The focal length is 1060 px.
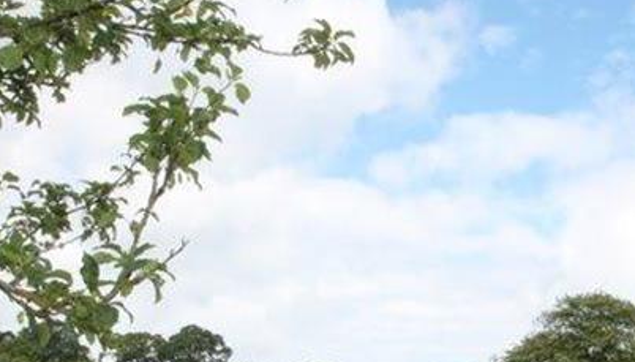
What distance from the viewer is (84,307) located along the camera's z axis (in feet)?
19.0

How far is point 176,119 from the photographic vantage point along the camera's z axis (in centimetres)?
665

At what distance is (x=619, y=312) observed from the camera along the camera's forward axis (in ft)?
222

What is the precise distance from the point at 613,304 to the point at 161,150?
215ft

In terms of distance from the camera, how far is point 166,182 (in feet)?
22.0

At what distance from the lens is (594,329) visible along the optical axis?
6670 cm

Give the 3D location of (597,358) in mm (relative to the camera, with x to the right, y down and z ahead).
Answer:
(17918, 11301, 65888)

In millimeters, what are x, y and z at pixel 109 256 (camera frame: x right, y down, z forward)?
(-1070, 398, 5616)

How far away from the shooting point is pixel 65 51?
6.20 m

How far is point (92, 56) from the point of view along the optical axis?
6.57 m

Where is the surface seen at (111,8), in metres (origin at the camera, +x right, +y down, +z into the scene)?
(-1.22, -1.02, 6.57)

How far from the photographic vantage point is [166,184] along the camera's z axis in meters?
6.69

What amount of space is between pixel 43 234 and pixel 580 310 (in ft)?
212

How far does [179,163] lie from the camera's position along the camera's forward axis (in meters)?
6.67
